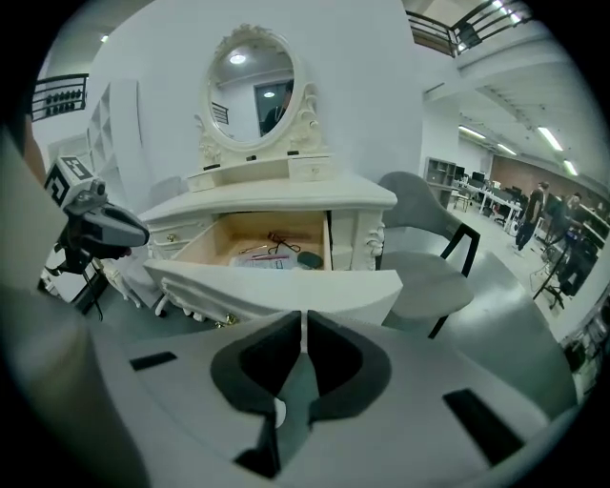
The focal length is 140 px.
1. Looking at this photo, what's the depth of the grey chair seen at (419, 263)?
53.5 cm
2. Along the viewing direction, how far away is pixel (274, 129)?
54.3 cm
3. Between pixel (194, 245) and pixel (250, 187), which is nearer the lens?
pixel (194, 245)
